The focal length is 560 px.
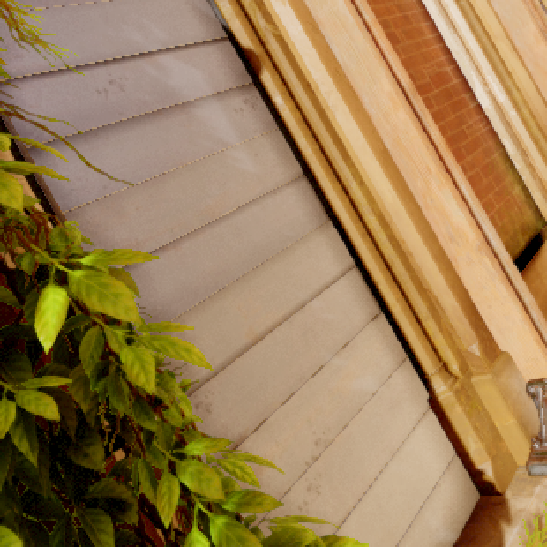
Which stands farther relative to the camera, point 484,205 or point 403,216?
point 484,205

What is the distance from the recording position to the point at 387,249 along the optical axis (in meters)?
2.98

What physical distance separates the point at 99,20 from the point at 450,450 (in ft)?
8.89

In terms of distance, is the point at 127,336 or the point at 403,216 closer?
the point at 127,336

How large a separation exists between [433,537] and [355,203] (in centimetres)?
163

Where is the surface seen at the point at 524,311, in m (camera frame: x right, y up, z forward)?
(1.35, -0.21, 2.93)

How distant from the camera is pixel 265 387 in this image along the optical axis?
2.57m

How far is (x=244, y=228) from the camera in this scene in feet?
8.82

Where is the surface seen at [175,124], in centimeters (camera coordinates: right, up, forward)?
(-43, 69, 261)

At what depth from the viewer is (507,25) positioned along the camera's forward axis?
4172 millimetres

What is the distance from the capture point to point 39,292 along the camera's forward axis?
1.79 metres

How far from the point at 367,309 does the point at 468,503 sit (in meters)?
1.11

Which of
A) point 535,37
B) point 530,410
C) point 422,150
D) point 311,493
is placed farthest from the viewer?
point 535,37

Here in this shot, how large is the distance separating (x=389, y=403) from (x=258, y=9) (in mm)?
2124

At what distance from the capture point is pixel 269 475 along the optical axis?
2.50 m

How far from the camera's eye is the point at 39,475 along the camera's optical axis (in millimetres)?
1711

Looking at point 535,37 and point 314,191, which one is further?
point 535,37

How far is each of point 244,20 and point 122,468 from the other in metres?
2.10

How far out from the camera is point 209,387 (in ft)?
8.02

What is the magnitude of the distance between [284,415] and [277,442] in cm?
10

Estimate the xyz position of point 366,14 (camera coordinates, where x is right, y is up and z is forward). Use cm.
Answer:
(49, 139, 282)

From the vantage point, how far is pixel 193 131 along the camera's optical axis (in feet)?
8.71

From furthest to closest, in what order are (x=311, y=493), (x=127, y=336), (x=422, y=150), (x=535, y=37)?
(x=535, y=37), (x=422, y=150), (x=311, y=493), (x=127, y=336)
